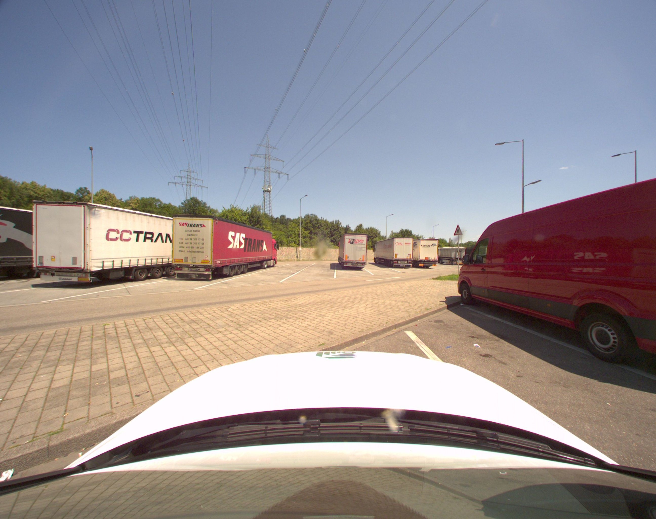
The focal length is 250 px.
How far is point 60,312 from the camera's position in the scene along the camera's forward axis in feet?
23.3

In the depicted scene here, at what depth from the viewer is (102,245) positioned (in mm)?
12139

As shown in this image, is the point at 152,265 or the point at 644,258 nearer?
the point at 644,258

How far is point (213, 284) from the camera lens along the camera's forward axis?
13966 mm

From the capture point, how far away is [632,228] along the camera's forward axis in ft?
10.8

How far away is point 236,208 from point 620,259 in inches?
1847

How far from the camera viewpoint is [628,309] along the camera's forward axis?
3.27m

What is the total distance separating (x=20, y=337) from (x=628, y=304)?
30.8 ft

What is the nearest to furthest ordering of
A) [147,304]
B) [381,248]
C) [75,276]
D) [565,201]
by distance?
[565,201] → [147,304] → [75,276] → [381,248]

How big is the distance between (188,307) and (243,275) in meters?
12.4

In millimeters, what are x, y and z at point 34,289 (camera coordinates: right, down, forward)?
(-13944, 1421, 11471)

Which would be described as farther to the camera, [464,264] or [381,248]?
[381,248]

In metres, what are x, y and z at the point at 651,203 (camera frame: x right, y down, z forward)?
(4.02, -0.68, 3.09)

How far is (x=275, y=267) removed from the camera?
28.6 metres

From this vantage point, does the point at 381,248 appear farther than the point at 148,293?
Yes

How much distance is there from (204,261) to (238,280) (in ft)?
7.71

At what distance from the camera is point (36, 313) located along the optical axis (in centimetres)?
689

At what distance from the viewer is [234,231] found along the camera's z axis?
59.6 feet

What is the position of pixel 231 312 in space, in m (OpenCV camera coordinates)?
(-2.56, 1.35, 6.21)

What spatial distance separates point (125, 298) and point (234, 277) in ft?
26.9

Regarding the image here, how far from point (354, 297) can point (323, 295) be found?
1126 mm

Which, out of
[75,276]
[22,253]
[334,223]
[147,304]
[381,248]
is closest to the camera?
[147,304]

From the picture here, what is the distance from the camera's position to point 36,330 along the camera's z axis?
5.11 meters
